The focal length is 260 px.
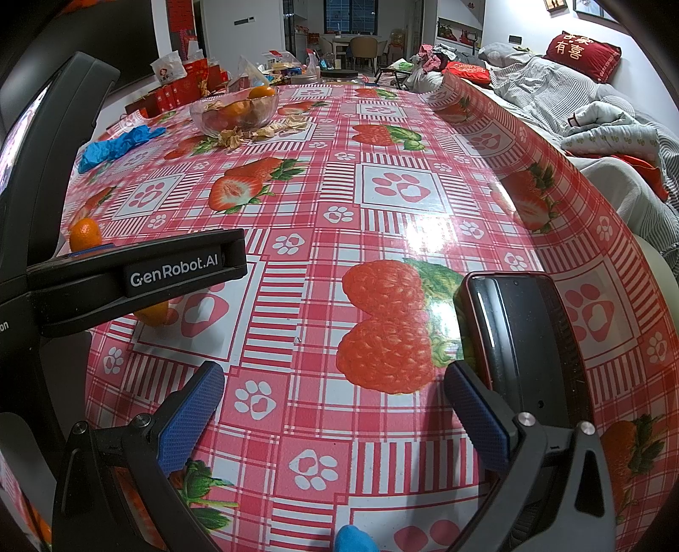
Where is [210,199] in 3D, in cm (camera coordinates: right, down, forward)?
(-10.3, -7.7, 19.4)

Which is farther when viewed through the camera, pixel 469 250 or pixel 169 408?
pixel 469 250

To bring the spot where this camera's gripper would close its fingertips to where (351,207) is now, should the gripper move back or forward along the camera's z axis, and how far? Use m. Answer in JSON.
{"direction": "forward", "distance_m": 0.051}

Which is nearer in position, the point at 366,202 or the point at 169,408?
the point at 169,408

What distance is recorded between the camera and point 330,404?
10.5 cm

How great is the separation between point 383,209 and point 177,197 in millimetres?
185

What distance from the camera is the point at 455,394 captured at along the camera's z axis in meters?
0.094

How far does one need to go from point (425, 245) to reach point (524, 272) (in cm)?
6.8

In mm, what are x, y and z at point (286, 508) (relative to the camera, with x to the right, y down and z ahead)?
(-19, 88, 77)

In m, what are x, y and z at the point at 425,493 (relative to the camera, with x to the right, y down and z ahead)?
(0.039, 0.084, 0.079)

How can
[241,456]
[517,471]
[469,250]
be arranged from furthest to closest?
[469,250] → [241,456] → [517,471]

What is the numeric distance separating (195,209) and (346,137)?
18.1 cm

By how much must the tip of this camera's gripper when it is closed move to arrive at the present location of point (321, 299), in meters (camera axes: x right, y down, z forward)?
(-0.007, -0.032, 0.006)

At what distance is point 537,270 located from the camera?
0.145m

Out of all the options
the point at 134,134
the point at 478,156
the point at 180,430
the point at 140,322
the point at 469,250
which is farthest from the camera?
the point at 134,134

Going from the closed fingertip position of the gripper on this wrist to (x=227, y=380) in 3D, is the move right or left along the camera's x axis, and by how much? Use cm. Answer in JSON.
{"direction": "left", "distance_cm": 5.0}

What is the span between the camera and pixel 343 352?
0.390 feet

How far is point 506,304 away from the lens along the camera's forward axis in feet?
0.386

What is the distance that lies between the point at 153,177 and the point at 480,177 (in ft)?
1.189

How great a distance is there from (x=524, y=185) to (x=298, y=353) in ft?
0.814

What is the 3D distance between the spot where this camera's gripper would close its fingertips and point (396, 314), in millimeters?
40

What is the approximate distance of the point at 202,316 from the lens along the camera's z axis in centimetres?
12.9

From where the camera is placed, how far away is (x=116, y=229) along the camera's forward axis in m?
0.182

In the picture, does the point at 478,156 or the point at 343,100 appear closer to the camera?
the point at 478,156

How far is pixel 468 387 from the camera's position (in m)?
0.084

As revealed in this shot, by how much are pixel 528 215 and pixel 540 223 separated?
0.049 feet

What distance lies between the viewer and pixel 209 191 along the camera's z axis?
201mm
